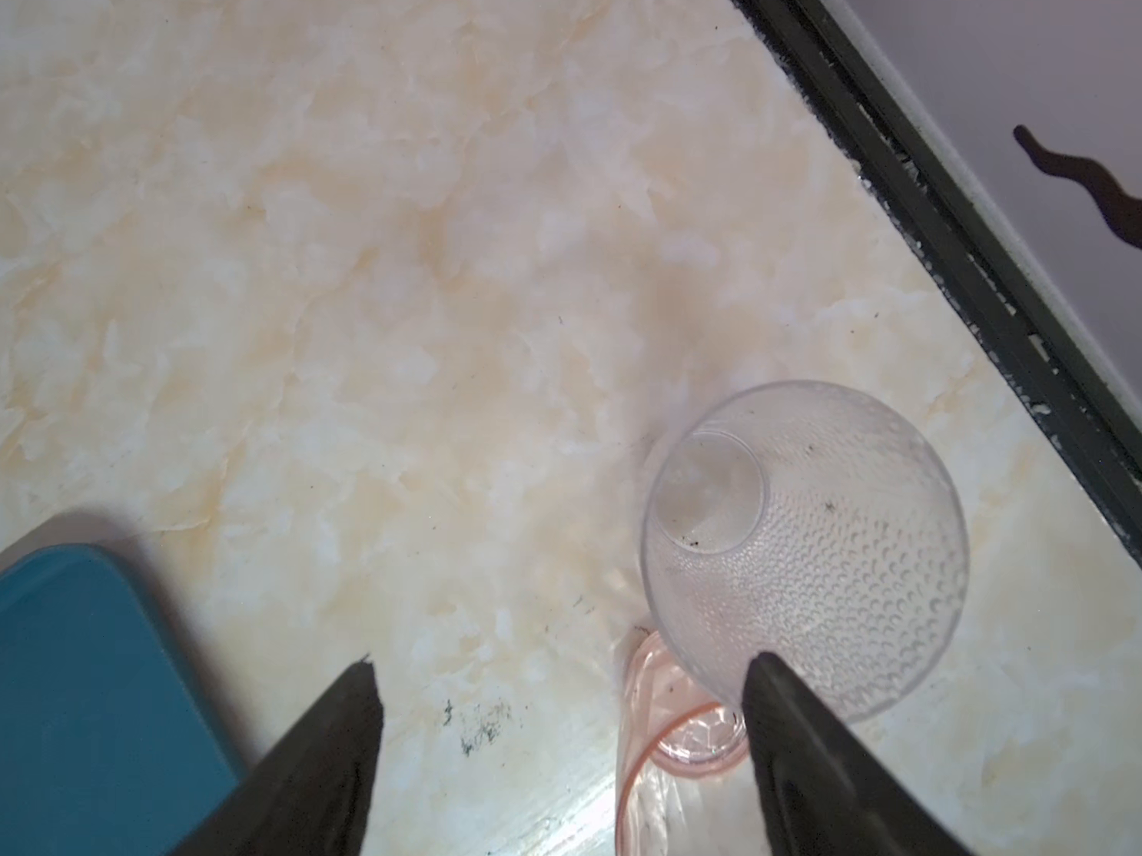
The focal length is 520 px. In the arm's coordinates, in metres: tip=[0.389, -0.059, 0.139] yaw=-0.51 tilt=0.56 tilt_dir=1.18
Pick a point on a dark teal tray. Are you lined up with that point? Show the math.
Dark teal tray: at (29, 686)
Where the gripper would land: (577, 544)
Error right in the image ~ -0.235 m
Error up in the image ~ -0.057 m
Image right, in the arm's axes = (cos(yaw), sin(yaw)) = (cos(-0.51), sin(-0.51)) = (0.873, -0.488)
Image up, in the arm's axes = (-sin(yaw), cos(yaw)) = (0.488, 0.873)
Move = error right * image right + error up * image up = -0.235 * (0.873, -0.488) + (-0.057) * (0.488, 0.873) = (-0.233, 0.065) m
Target = tip + move = (0.389, -0.059) + (-0.233, 0.065) = (0.156, 0.006) m
Length of the move = sqrt((-0.233)**2 + 0.065**2) = 0.242 m
Lined up (within 0.02 m)? 0.242 >= 0.02, so no
